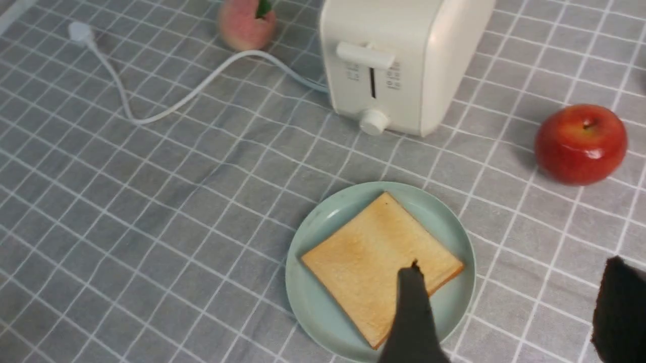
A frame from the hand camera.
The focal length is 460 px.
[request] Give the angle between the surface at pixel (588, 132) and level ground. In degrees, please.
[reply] 7°
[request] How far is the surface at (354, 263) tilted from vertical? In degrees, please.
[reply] 83°
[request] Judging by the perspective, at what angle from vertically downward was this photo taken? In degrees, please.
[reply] 32°
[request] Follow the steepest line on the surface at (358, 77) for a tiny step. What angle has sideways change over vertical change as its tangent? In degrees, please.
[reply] 2°
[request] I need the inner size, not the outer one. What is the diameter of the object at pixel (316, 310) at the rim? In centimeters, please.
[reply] 17.4 cm
